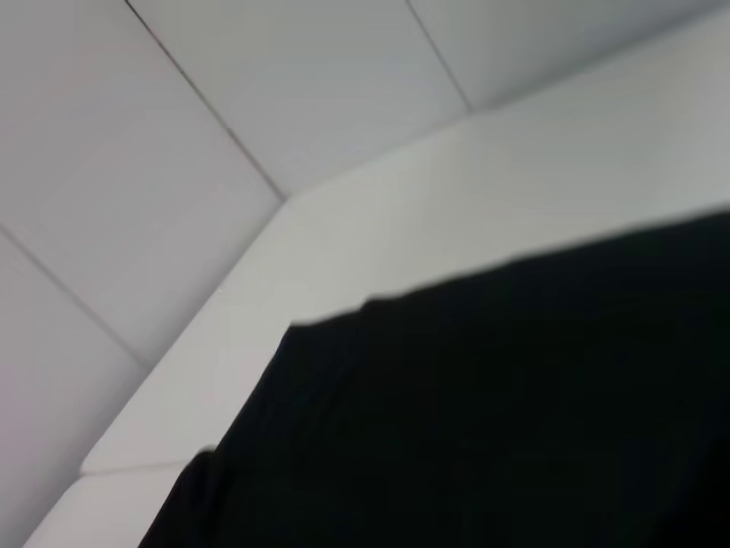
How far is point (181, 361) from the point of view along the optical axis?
0.894 meters

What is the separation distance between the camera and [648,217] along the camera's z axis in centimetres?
52.5

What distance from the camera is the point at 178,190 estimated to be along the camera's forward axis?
104.1cm

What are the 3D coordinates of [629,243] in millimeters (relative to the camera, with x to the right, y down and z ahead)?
(188, -24, 509)

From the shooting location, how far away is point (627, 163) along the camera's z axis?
1.990 ft

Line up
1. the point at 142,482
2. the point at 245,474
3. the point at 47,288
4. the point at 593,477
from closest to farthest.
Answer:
the point at 593,477
the point at 245,474
the point at 142,482
the point at 47,288

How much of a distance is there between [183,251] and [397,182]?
34.5cm

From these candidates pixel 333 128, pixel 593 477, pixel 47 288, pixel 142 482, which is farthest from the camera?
pixel 333 128

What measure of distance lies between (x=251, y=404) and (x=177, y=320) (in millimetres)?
382

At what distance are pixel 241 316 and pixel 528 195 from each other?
1.346 ft

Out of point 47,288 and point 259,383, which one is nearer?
point 259,383

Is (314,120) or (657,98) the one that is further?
(314,120)

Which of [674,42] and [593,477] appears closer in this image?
[593,477]

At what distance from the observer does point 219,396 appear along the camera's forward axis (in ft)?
2.423

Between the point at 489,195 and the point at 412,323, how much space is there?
19.3cm

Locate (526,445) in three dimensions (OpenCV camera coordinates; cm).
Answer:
(9.2, 10.1, 41.3)

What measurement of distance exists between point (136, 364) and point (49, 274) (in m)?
0.165

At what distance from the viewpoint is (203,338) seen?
2.988 ft

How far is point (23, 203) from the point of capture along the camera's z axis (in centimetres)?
87.4

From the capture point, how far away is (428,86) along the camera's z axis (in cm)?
94.9

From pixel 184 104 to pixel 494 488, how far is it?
2.775ft

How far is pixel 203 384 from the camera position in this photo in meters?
0.793

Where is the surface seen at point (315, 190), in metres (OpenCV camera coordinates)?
(-0.093, -0.142, 1.135)
